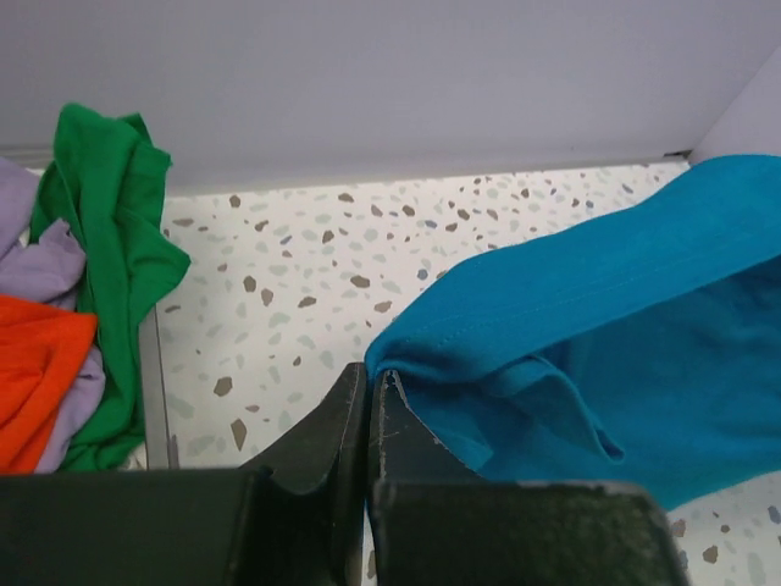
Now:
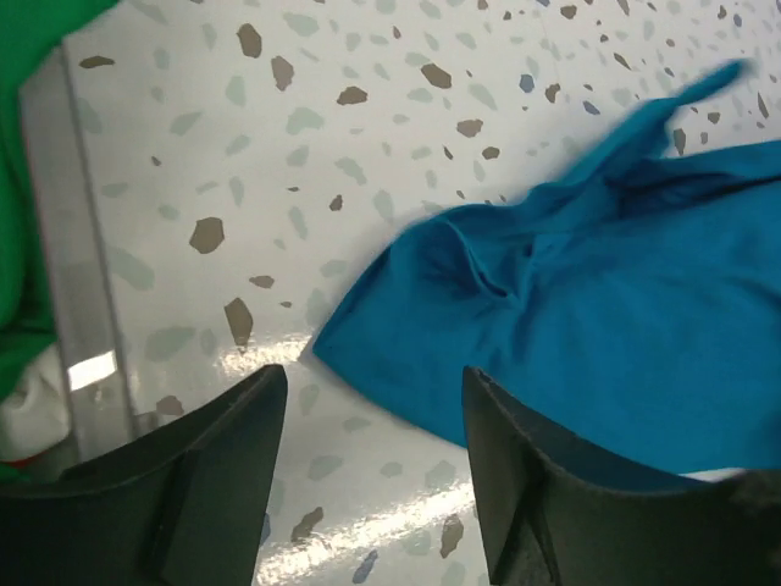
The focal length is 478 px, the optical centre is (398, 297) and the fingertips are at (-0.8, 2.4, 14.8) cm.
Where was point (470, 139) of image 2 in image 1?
[383, 313]
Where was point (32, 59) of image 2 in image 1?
[144, 312]
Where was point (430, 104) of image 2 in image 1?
[356, 298]
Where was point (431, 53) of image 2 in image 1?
[356, 270]
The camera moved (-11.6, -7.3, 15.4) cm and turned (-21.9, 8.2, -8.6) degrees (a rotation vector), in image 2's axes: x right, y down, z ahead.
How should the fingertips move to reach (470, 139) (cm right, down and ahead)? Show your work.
Match in image 1: (383, 313)
Lens distortion: small
With the camera's turn undone = (383, 313) rotated by (21.9, -8.2, 8.6) degrees = (322, 114)
Shift in x = 322 - 470 = -148 px
Pixels from centre = 322 - 398 = -76 px
Depth = (focal length · move right - pixels from centre · move ahead) / shift = (478 · (-11.6) - (-76) · 15.4) / (-148) = (-5544.8 - (-1170.4)) / (-148) = -4374.4 / (-148) = 29.6 cm
Right of the camera = (x - centre x) · depth / focal length = (470 - 398) · 29.6 / 478 = 4.5 cm
Down from the camera = (y - centre y) · depth / focal length = (139 - 297) · 29.6 / 478 = -9.8 cm
From the fingertips = (right, down, depth) - fingertips = (4.5, -9.8, 29.6) - (-0.8, 2.4, 14.8) = (5.3, -12.2, 14.8) cm
Between the fingers? no
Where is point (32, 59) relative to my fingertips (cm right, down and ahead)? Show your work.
Match in image 1: (144, 312)
Lens distortion: small
With the camera's turn undone = (144, 312) rotated by (21.9, -8.2, 8.6) degrees = (36, 61)
Shift in x = 36 - 32 = 4 px, too small to triangulate
Depth ≈ 12.8 cm
Right of the camera ≈ -9.9 cm
Down from the camera ≈ -6.5 cm
From the fingertips = (right, down, depth) - fingertips = (-9.9, -6.5, 12.8) - (-0.8, 2.4, 14.8) = (-9.1, -8.9, -2.0) cm
Between the fingers? no
